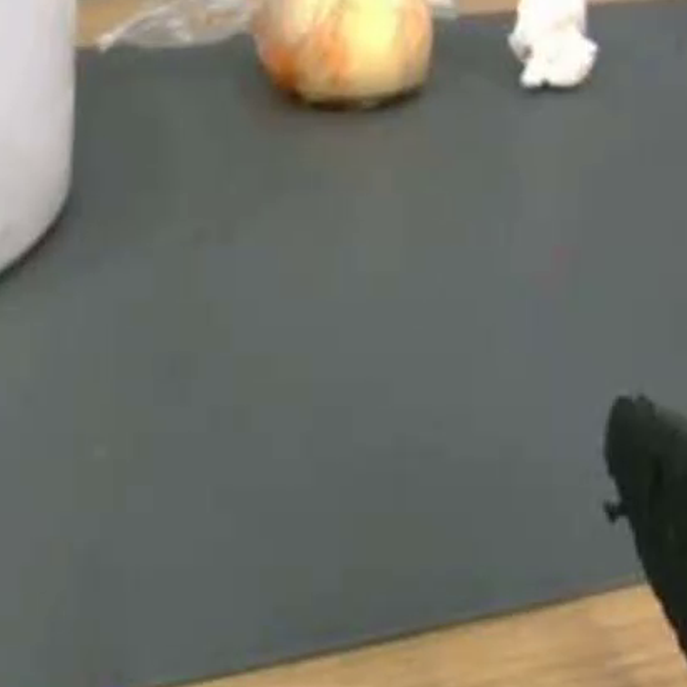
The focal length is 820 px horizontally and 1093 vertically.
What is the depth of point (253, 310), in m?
0.26
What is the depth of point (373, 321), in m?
0.26
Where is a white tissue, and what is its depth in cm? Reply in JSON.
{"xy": [551, 42], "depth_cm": 39.7}
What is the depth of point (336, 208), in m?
0.31
